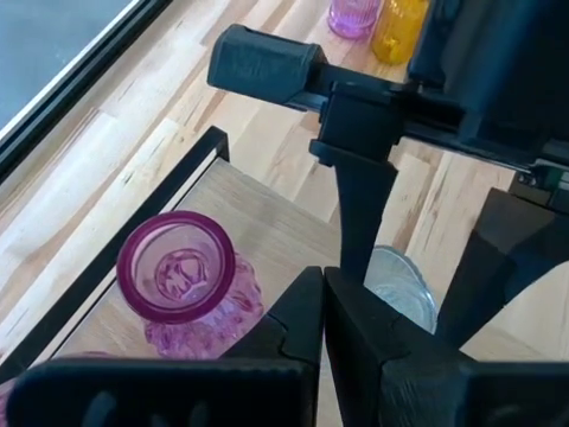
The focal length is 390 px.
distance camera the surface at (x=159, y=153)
around 42.9 centimeters
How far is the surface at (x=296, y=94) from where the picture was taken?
around 12.0 centimeters
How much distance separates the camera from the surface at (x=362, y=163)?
around 12.5 centimeters
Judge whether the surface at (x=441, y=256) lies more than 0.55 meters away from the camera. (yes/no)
no
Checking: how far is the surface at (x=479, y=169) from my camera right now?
around 45.6 centimeters
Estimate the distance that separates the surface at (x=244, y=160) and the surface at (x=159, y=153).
around 9.5 centimeters
